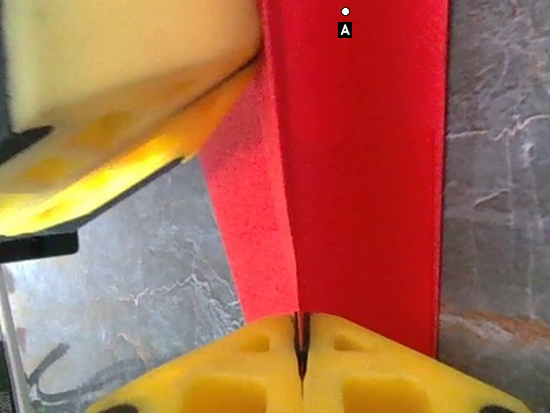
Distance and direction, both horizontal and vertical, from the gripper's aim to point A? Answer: Right: 0.3 inches, up: 1.8 inches.
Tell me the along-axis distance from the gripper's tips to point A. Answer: ~1.6 inches.
